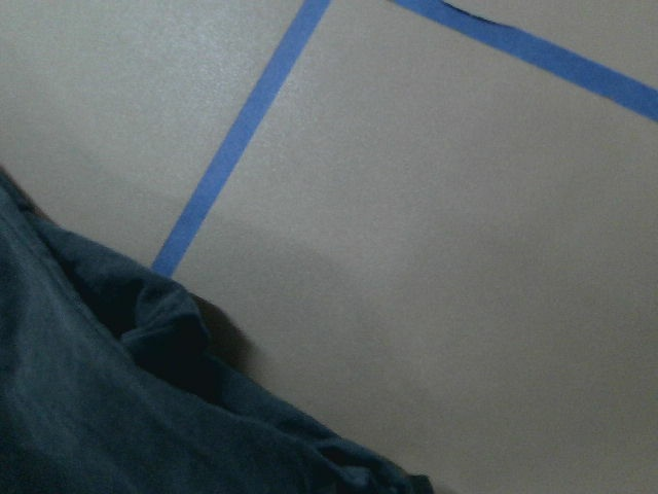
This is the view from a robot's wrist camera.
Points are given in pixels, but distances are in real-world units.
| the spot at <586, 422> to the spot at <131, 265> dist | 17 cm |
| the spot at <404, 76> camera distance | 18 cm |
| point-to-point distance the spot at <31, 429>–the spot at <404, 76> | 19 cm |
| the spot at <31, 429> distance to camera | 18 cm |
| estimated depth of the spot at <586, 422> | 15 cm |
